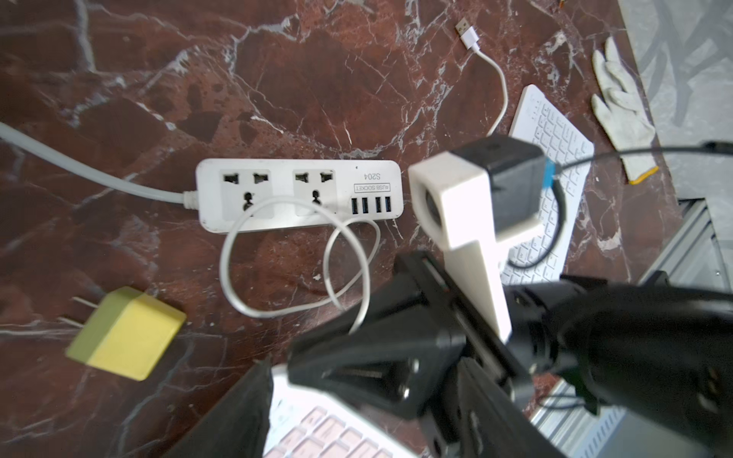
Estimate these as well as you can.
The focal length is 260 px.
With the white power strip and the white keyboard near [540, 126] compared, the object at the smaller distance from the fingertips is the white power strip.
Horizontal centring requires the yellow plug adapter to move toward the right.
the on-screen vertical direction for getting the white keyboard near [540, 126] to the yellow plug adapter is down
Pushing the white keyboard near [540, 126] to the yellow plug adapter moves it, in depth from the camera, closer
